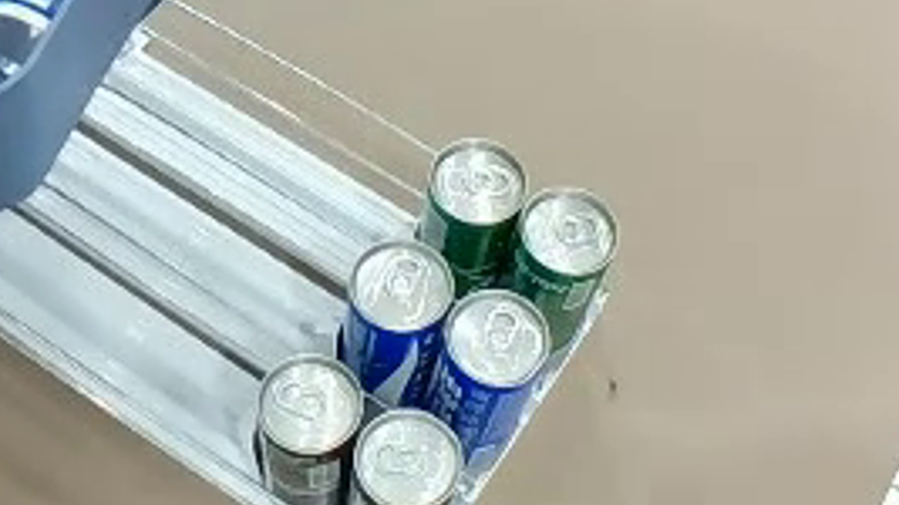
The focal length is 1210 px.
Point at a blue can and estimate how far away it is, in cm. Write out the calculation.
Pixel: (496, 341)
Edges: (445, 357), (531, 397)
Size in the image = sqrt((531 - 445)^2 + (397 - 357)^2) = 95 px
Actual size ≈ 4.6 cm
Distance = focal length * actual size / size in the image = 1210 * 4.6 / 95 = 58.6 cm
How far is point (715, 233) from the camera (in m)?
0.784
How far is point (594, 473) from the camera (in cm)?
71.1
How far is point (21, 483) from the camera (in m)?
0.682
